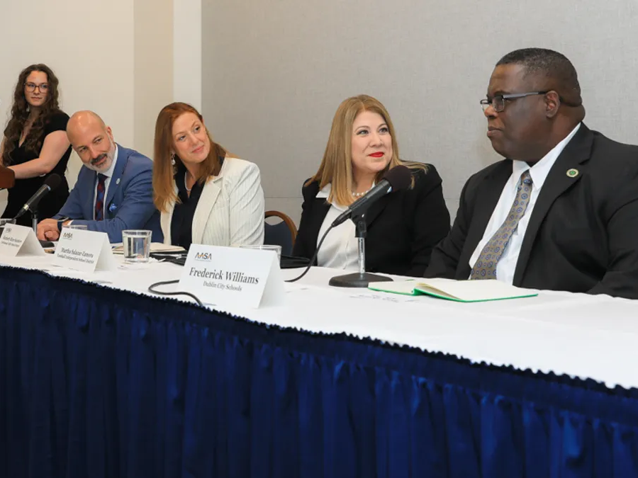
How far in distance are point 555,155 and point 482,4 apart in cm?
157

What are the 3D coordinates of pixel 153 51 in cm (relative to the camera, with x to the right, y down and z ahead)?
(-115, -131, 516)

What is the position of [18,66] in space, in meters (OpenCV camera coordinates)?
(-1.89, -1.09, 4.64)

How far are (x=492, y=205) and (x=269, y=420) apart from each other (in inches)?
45.0

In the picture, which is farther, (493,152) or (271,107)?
(271,107)

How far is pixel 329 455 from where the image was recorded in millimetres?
1010

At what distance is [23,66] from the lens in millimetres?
4650

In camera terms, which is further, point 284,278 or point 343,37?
point 343,37

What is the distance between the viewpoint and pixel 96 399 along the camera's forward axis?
1.48m

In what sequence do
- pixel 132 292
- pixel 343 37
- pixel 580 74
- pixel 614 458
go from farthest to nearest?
pixel 343 37 > pixel 580 74 > pixel 132 292 > pixel 614 458

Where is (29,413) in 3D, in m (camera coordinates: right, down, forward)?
(-0.66, 0.40, 1.69)

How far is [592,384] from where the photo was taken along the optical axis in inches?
30.1

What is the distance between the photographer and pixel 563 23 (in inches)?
118

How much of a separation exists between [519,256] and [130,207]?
1.85m

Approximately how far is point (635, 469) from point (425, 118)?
2916 mm

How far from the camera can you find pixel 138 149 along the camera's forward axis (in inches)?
201

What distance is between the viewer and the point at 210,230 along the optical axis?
9.45 ft

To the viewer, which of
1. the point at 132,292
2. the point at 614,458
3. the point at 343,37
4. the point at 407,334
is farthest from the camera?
the point at 343,37

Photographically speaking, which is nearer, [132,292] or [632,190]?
[132,292]

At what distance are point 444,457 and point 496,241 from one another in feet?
3.57

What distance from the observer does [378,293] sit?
4.76 ft

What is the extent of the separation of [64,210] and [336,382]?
276 cm

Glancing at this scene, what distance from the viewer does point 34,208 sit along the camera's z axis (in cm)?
256
